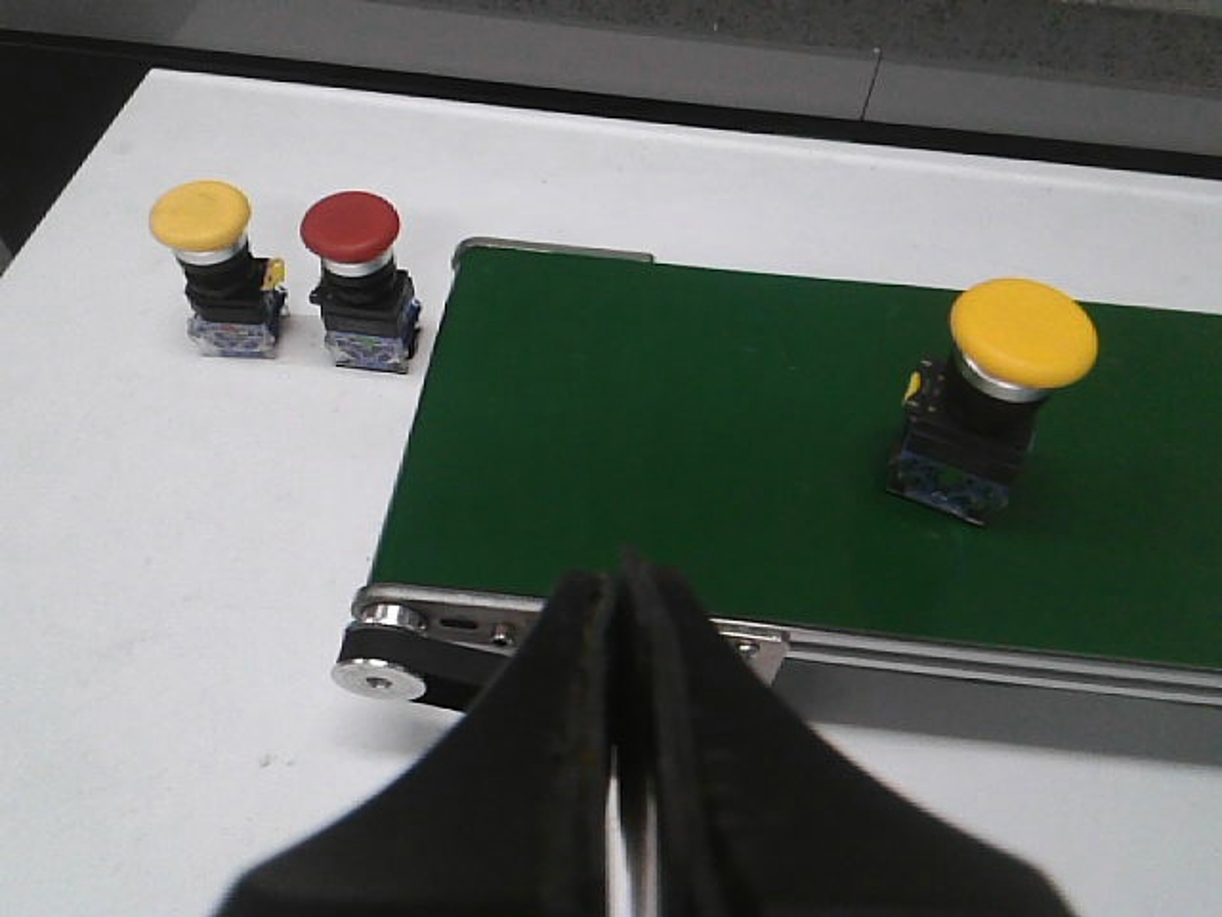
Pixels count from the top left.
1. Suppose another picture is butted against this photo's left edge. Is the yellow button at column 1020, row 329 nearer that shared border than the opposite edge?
no
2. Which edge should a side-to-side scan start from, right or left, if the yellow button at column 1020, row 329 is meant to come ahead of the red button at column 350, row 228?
right
